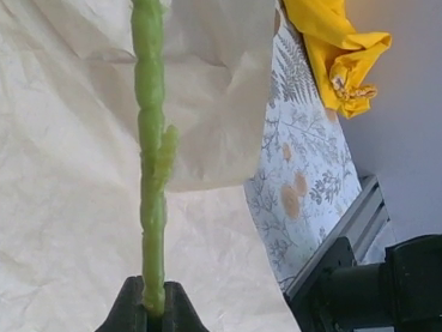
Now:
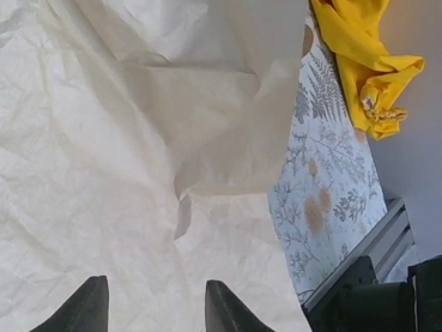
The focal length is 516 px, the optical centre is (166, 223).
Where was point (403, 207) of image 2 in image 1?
[376, 184]
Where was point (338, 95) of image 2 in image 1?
[307, 75]
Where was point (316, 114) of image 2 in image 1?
[287, 97]
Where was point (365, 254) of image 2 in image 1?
[343, 235]
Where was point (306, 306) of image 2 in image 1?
[287, 294]
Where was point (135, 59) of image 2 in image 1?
[99, 56]
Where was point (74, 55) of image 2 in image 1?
[34, 56]
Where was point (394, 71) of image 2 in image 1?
[362, 48]
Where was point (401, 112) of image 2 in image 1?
[371, 89]
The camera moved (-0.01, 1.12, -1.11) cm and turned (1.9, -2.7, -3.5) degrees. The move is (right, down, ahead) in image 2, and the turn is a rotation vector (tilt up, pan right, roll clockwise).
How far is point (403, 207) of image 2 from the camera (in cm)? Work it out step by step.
Match in image 1: (376, 184)
Lens distortion: small
Without the rotation = (376, 184) rotated by (-1.9, 2.7, 3.5) degrees = (406, 214)
Disparity in y = 214 − 207 = 7 px, too small to triangulate
Depth ≈ 76.2 cm
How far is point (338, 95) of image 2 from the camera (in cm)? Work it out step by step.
Match in image 1: (307, 75)
Lens distortion: small
Without the rotation = (307, 75) rotated by (-1.9, 2.7, 3.5) degrees = (340, 101)
Disparity in y = 101 − 95 = 6 px, too small to triangulate
Depth ≈ 64.2 cm
